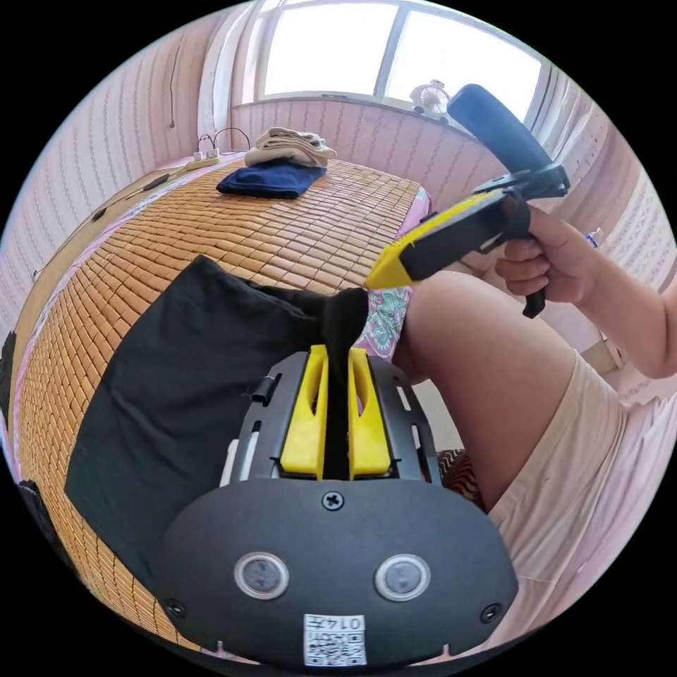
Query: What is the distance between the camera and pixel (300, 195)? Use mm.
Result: ~425 millimeters.
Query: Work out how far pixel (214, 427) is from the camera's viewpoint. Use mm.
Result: ~170 millimeters.
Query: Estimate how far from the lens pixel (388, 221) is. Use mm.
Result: ~420 millimeters.
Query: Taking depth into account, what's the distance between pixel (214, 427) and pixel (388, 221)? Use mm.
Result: ~523 millimeters.
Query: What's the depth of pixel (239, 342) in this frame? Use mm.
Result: ~214 millimeters.
